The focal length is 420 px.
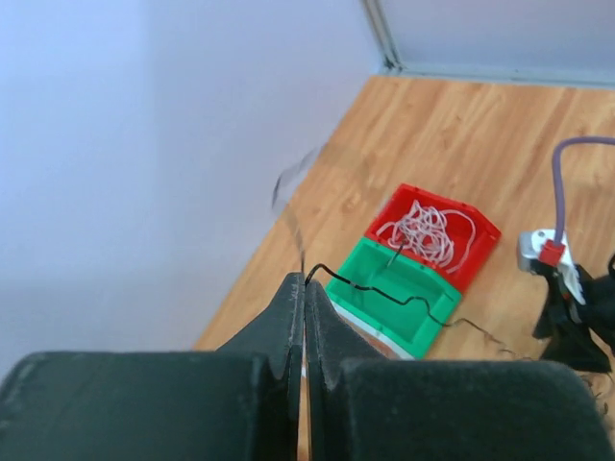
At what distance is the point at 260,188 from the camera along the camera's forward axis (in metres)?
0.882

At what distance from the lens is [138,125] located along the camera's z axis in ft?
2.144

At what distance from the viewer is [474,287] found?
0.662 m

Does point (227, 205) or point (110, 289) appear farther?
point (227, 205)

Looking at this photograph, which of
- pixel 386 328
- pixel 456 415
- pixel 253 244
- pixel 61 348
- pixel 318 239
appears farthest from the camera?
pixel 253 244

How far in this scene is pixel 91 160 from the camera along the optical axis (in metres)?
0.616

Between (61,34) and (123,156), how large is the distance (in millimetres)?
181

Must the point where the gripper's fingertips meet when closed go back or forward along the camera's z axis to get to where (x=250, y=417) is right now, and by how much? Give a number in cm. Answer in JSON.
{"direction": "back", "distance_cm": 11.4}

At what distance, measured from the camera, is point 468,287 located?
66.6 cm

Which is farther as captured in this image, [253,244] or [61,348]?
[253,244]

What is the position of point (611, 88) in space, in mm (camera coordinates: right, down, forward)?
(538, -251, 729)

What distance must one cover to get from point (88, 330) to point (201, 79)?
464 mm

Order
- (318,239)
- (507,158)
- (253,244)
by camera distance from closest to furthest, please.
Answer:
(507,158)
(318,239)
(253,244)

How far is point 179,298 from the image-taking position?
31.57 inches

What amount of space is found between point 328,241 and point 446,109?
0.377 meters

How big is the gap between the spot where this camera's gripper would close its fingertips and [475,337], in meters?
0.556

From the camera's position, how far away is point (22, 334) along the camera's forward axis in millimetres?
607

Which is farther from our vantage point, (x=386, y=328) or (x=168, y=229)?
(x=168, y=229)

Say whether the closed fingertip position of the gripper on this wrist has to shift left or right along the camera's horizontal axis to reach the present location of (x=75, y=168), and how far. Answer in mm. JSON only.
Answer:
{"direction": "left", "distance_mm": 338}

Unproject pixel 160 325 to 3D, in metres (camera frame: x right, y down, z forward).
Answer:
(-0.280, 0.181, 0.788)

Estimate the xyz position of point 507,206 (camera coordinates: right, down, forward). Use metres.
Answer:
(0.342, -0.040, 0.706)

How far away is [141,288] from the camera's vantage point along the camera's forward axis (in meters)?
0.737

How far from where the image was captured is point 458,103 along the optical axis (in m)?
0.874

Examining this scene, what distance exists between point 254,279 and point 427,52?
2.216 feet

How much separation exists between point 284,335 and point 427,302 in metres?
0.611

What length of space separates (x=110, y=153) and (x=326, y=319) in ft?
2.064

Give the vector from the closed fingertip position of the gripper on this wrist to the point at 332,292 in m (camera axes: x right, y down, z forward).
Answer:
(0.041, 0.083, 0.540)
